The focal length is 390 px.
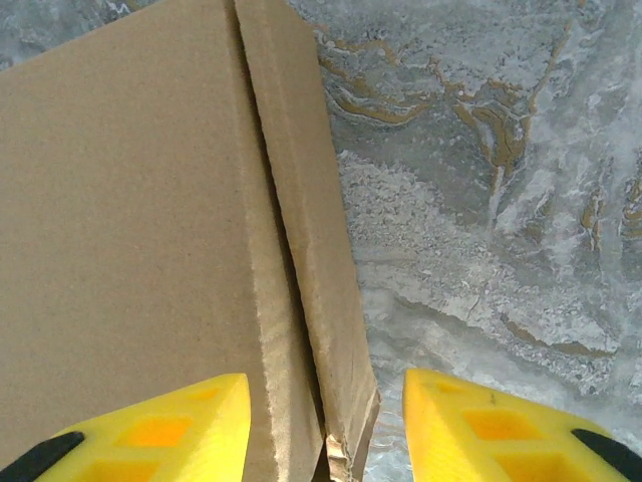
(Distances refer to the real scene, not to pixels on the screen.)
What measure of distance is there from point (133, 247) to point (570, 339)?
0.157 metres

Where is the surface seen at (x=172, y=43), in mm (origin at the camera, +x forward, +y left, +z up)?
(112, 43, 57)

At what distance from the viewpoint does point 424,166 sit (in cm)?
14.9

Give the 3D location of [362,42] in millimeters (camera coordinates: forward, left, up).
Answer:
(147, -15, 75)

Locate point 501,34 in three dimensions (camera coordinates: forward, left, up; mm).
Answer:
(132, -61, 70)

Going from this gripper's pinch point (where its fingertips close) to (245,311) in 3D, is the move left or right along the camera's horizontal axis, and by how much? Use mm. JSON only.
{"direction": "left", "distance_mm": 22}

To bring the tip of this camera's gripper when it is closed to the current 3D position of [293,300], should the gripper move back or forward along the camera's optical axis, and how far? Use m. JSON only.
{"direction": "forward", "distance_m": 0.022}

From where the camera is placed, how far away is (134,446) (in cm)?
6.0

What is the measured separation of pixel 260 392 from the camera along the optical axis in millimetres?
105

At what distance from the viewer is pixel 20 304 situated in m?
0.142

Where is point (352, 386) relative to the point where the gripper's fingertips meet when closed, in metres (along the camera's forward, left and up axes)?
(0.043, -0.010, -0.015)

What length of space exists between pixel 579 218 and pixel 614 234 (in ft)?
0.040

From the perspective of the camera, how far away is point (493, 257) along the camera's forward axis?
5.84 inches

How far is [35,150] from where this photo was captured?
13.5 centimetres

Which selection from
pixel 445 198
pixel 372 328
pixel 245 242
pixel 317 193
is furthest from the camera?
pixel 372 328

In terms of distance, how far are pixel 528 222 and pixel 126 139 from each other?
5.46 inches

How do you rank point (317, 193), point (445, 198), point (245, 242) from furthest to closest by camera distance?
1. point (445, 198)
2. point (317, 193)
3. point (245, 242)

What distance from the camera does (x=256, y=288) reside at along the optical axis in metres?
0.105

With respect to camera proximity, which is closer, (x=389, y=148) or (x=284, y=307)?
(x=284, y=307)

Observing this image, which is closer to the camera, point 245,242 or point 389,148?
point 245,242

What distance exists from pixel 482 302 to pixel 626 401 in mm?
62

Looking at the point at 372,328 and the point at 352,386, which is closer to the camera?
the point at 352,386

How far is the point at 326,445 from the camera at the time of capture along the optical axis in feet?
0.402

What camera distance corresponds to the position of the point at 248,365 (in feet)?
0.349

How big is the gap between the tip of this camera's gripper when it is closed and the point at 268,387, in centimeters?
2.0

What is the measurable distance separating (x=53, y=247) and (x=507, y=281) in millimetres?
164

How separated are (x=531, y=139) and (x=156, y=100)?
12.3 cm
